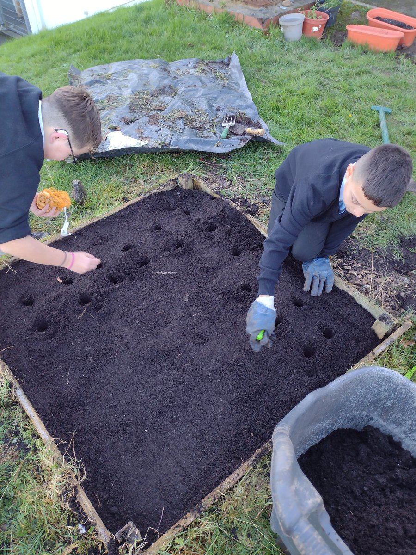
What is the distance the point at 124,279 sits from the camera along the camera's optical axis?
2.44 metres

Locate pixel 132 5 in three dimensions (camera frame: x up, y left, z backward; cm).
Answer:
(507, 141, -679)

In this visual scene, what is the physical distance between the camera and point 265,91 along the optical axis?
436cm

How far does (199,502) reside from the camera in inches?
63.1

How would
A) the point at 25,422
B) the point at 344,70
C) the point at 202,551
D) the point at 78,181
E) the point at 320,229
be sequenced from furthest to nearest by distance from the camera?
1. the point at 344,70
2. the point at 78,181
3. the point at 320,229
4. the point at 25,422
5. the point at 202,551

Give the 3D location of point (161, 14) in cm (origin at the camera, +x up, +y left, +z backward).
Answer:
(416, 74, -576)

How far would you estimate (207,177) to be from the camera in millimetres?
3303

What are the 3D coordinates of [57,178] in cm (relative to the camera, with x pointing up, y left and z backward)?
(92, 141, -340)

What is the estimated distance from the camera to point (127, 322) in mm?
2225

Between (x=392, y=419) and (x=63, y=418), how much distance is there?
1.58m

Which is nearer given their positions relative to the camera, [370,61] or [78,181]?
[78,181]

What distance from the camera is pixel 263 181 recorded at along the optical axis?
3.28 m

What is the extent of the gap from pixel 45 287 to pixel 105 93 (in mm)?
2719

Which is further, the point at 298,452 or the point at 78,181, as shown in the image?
the point at 78,181

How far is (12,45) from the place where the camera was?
6.87 m

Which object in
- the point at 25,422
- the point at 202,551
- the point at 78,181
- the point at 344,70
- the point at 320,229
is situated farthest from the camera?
the point at 344,70

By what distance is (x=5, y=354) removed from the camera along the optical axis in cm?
209

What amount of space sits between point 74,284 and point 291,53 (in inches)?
179

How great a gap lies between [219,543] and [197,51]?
217 inches

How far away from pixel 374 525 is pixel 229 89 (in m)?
4.22

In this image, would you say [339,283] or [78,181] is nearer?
[339,283]

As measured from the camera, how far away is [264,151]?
3.59 m

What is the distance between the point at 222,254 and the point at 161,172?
50.6 inches
